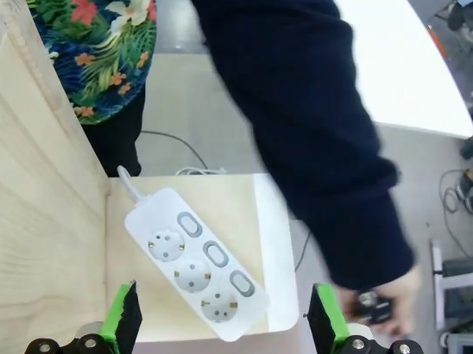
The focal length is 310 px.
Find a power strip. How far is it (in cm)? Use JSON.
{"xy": [192, 257], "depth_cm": 32.4}
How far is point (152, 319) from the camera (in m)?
0.338
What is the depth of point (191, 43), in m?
1.639
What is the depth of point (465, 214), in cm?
161.0
